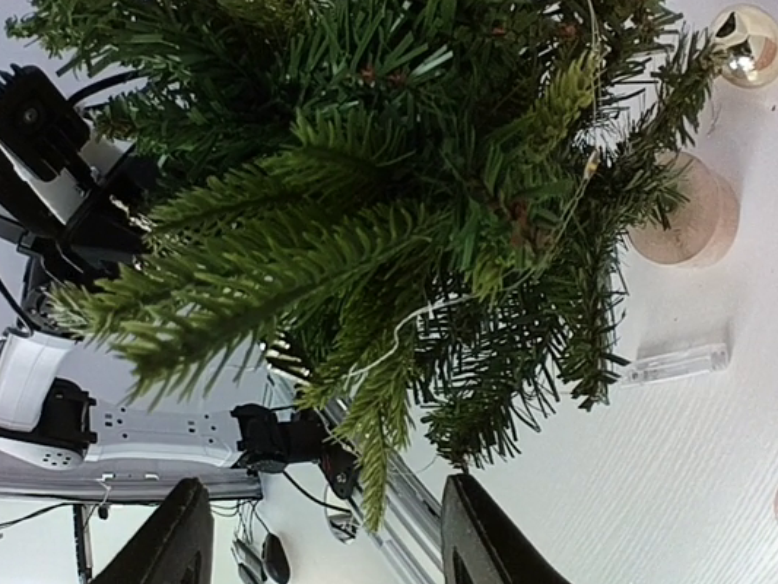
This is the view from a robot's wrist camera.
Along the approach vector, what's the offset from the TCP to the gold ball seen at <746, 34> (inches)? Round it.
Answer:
7
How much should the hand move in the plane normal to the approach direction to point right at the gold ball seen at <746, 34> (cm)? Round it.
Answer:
26 right; 11 up
